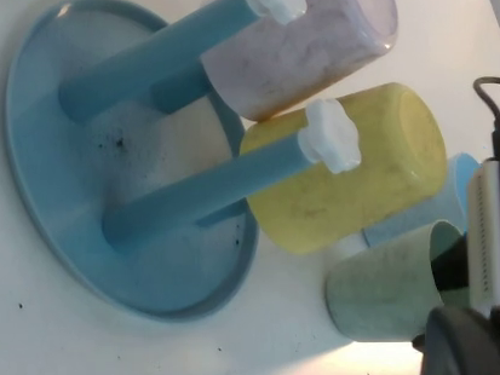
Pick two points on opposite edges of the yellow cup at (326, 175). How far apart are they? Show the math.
True size ≈ 10.5 cm
Endpoints: (252, 210), (437, 123)
Size in pixels = √((437 - 252)² + (210 - 123)²) = 204 px
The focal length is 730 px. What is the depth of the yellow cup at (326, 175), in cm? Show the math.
Distance = focal length × true size / size in pixels = 730 × 10.5 / 204 = 37.6 cm
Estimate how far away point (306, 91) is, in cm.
38.9
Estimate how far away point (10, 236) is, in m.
0.341
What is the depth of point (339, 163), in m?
0.302
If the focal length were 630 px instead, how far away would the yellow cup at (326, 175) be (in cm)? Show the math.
Distance = focal length × true size / size in pixels = 630 × 10.5 / 204 = 32.4 cm
